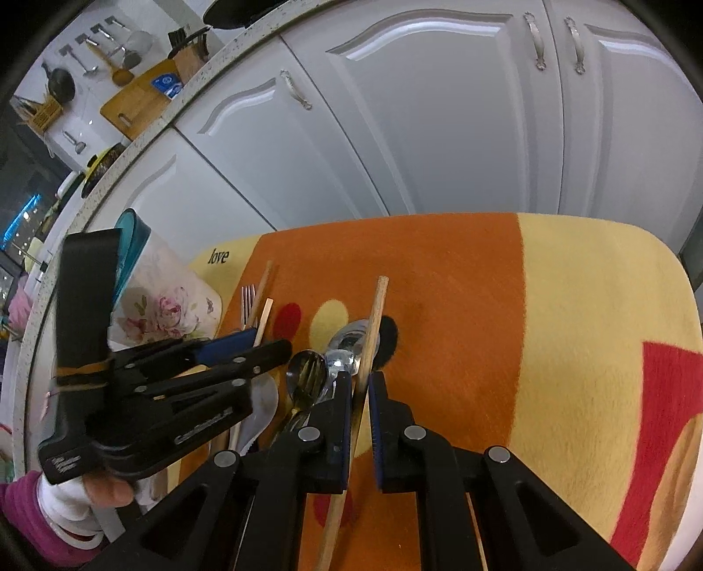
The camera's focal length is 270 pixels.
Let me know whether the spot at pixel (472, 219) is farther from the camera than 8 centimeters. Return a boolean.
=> true
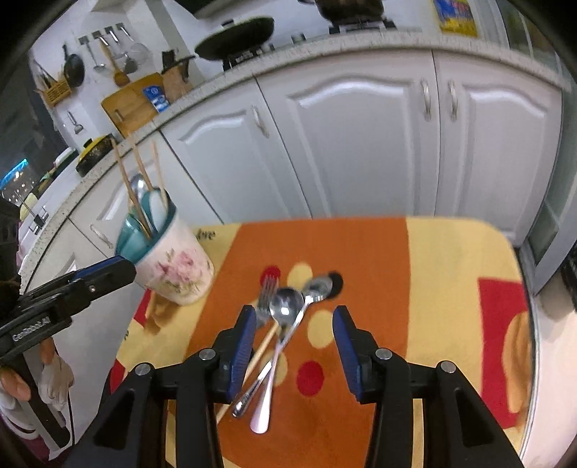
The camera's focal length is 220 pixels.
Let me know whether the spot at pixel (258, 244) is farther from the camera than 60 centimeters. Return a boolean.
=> false
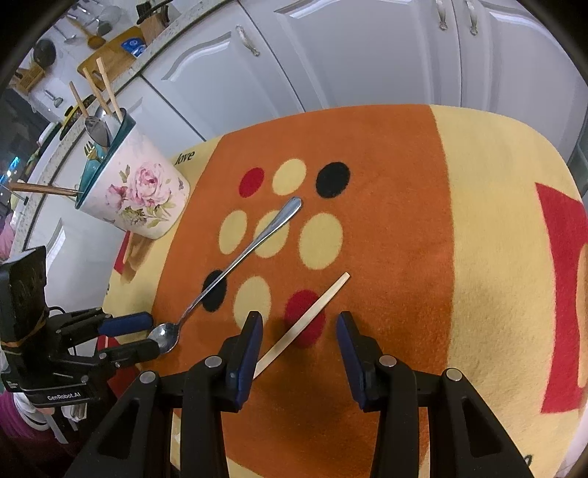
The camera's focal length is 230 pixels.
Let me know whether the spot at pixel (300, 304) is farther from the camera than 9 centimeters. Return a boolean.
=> true
